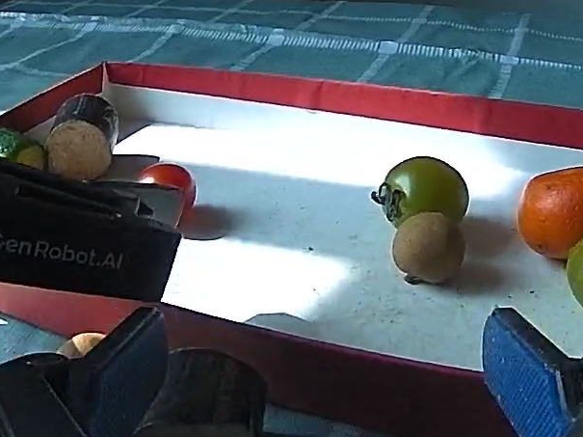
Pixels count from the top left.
Operator: If the robot picked up the brown round fruit @ [427, 244], would it need to carry it left or right to reach the red-rimmed white tray @ [287, 279]?
Robot: Left.
Operator: Looking at the gripper camera image, is the brown round fruit @ [427, 244] narrower than 60 millimetres? Reply YES or NO.
Robot: YES.
